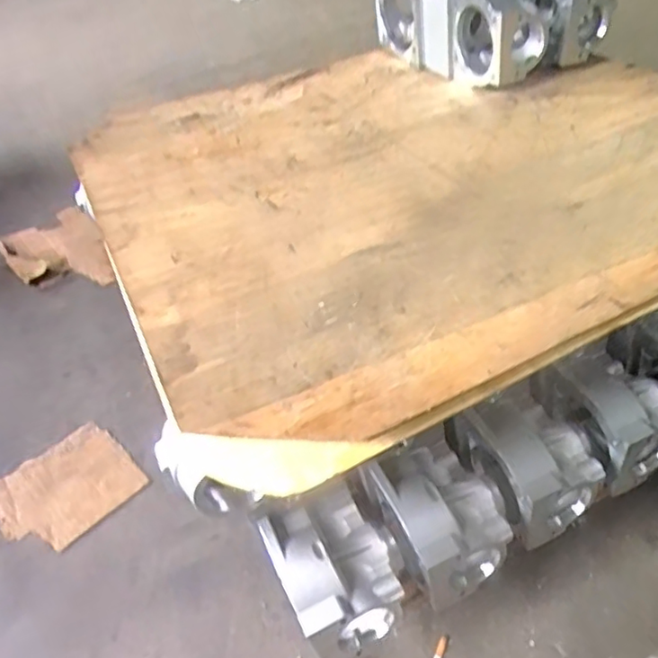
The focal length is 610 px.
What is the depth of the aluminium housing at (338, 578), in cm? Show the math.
Endpoints: (312, 498), (377, 641)
Actual size ~ 20.9 cm
Size in the image = sqrt((377 - 312)**2 + (641 - 498)**2) = 157 px
Distance from the camera = focal length * actual size / size in the image = 610 * 20.9 / 157 = 81.2 cm
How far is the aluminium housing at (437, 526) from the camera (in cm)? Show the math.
Endpoints: (403, 449), (478, 588)
Actual size ~ 22.3 cm
Size in the image = sqrt((478 - 403)**2 + (588 - 449)**2) = 158 px
Distance from the camera = focal length * actual size / size in the image = 610 * 22.3 / 158 = 86.1 cm
